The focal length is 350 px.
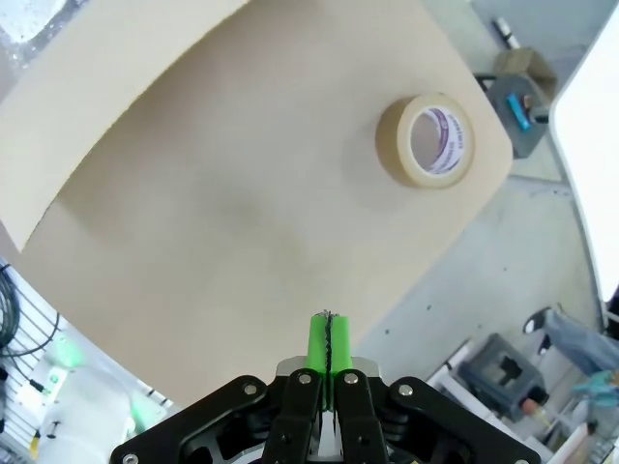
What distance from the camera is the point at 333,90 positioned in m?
0.37

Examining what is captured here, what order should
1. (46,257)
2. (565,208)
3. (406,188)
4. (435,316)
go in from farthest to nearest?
1. (565,208)
2. (435,316)
3. (406,188)
4. (46,257)

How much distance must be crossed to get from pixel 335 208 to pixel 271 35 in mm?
212

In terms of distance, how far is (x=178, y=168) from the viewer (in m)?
0.35

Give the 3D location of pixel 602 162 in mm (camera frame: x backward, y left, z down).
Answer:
(-564, -642, -168)

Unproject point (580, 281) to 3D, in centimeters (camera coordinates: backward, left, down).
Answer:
(-213.4, -210.7, 33.0)

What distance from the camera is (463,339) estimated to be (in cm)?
179.4

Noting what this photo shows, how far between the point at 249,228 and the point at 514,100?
1.14 meters

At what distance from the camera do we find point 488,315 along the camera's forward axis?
1819mm

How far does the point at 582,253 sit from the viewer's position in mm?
2057

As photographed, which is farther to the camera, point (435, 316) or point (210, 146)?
point (435, 316)

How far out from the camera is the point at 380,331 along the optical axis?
159.4 centimetres

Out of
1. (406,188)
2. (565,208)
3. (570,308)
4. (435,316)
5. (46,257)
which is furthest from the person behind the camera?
(570,308)

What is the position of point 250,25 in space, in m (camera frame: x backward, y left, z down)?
(-0.329, 0.065, -0.233)

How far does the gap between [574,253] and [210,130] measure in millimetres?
2619

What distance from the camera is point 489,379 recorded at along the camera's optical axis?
175.1 centimetres

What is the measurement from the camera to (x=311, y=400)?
92mm

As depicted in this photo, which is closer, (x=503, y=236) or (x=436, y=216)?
(x=436, y=216)

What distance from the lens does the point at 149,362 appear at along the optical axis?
0.38 meters

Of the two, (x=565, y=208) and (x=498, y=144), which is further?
(x=565, y=208)

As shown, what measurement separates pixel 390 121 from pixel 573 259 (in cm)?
245.6

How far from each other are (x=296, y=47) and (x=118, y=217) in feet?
0.88

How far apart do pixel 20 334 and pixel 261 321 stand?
458 mm
